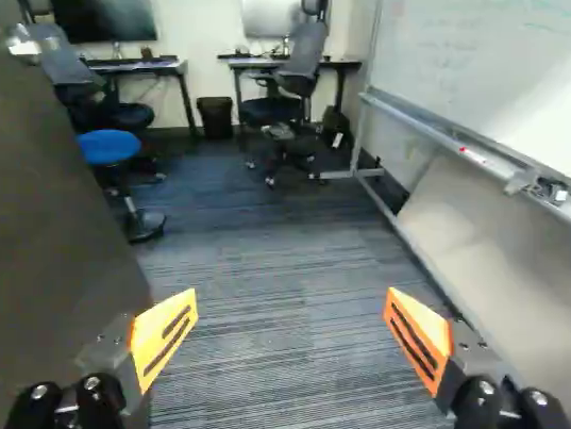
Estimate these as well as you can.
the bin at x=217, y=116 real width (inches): 12.4
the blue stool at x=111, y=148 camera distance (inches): 46.1
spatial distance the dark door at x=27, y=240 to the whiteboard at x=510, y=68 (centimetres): 130.6
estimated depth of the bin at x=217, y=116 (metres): 2.713
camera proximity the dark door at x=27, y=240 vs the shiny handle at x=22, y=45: dark door
